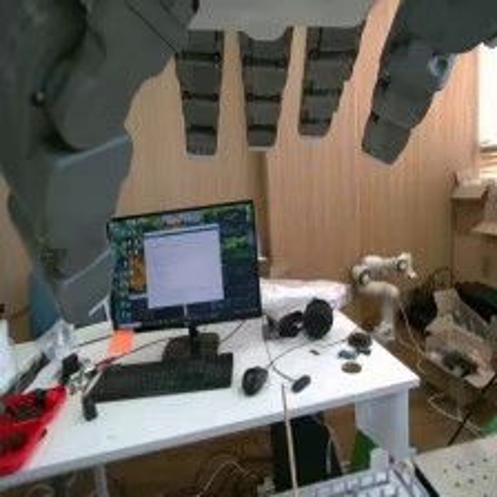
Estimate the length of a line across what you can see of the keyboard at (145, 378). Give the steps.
Physical size ≈ 42.8 cm
Opposite edges: (97, 384), (232, 369)
Size in pixels = √((232 − 97)² + (384 − 369)²) = 136 px
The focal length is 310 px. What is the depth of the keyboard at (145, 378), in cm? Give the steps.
Distance = focal length × physical size / size in pixels = 310 × 42.8 / 136 = 97.6 cm
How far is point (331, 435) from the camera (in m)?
1.060
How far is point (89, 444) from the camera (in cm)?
73.9
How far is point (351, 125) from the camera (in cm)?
278.3
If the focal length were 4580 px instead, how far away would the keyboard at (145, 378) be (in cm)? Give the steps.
Distance = focal length × physical size / size in pixels = 4580 × 42.8 / 136 = 1441.4 cm
